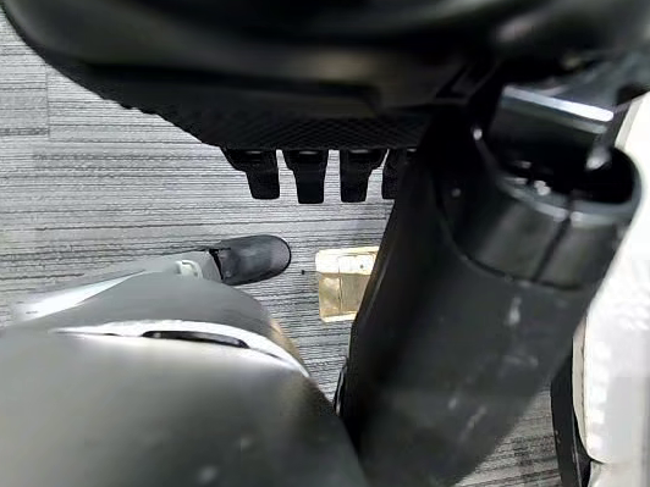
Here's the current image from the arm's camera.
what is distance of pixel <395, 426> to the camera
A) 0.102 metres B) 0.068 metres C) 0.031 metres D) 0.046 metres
B
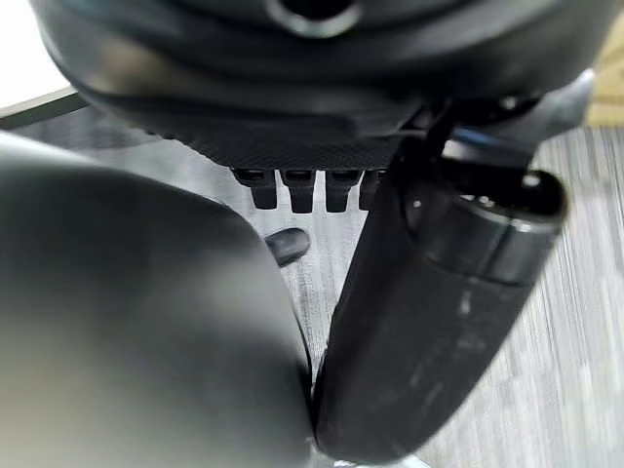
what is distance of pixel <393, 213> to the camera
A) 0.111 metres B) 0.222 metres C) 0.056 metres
C
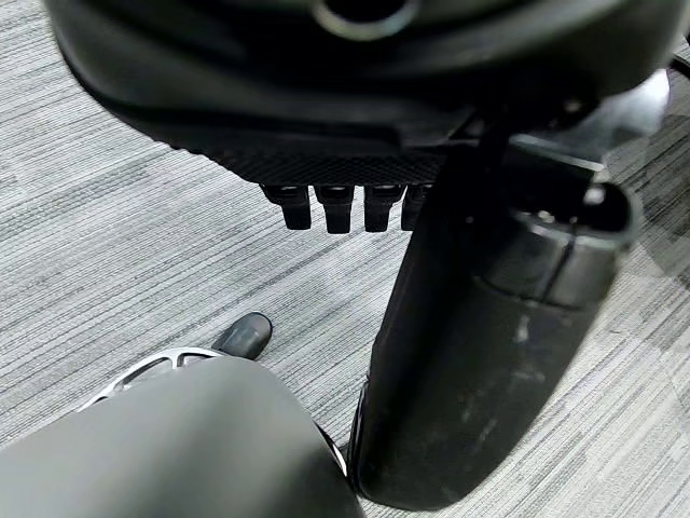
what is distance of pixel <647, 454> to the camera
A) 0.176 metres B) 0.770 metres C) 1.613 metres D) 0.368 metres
B
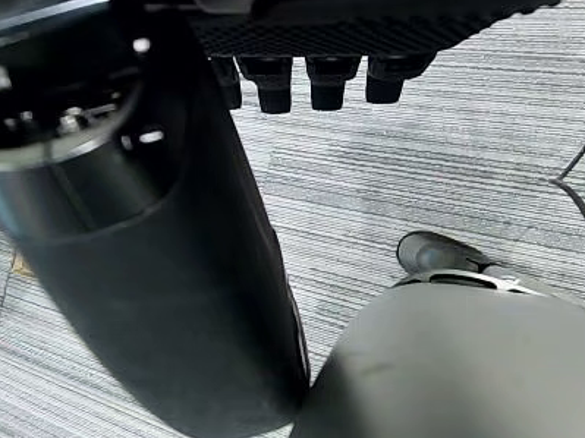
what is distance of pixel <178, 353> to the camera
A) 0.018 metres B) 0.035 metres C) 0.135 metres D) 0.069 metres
D
